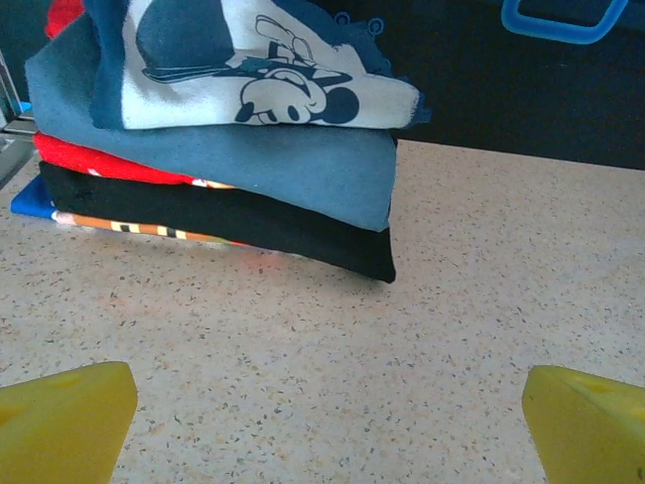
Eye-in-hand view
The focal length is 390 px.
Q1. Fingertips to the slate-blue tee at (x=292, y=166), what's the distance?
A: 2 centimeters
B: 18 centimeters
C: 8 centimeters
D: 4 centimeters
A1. B

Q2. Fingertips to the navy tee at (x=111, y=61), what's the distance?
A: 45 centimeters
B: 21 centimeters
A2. B

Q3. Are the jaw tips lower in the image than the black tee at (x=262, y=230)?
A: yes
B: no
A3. A

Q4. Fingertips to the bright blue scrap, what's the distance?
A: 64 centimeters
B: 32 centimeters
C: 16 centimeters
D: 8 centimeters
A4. B

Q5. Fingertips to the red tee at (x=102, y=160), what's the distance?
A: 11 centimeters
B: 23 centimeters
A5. B

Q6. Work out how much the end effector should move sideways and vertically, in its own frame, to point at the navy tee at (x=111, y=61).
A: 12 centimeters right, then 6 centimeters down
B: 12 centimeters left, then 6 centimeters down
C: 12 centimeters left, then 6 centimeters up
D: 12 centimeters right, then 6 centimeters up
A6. C

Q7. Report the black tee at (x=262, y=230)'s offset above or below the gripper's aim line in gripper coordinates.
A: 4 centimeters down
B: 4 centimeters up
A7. A

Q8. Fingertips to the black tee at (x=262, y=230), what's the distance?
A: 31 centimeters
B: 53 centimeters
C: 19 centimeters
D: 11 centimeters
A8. C

